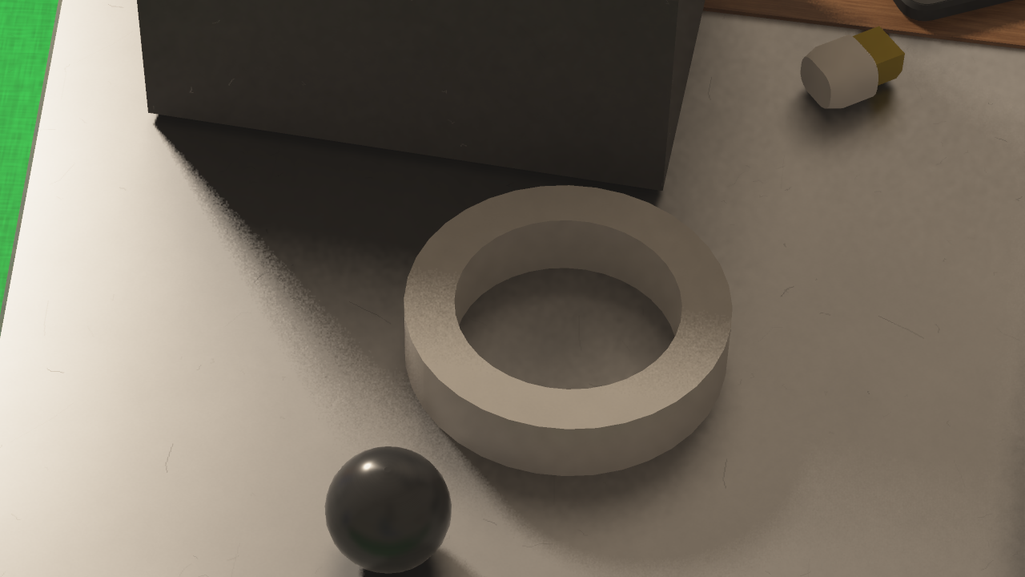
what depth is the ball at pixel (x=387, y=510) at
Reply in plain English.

Maybe 89.1 cm.

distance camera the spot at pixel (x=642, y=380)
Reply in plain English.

94.4 cm.

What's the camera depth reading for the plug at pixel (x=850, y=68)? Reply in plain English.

Around 105.4 cm.

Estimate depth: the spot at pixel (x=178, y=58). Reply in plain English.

Approximately 103.1 cm.

